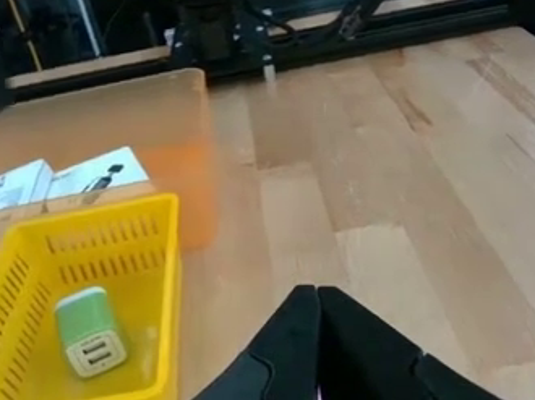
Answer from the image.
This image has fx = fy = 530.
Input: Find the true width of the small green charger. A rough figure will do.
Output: The physical width of the small green charger comes out to 3 cm.
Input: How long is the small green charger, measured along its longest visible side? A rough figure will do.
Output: Lengthwise, the small green charger comes in at around 5 cm.
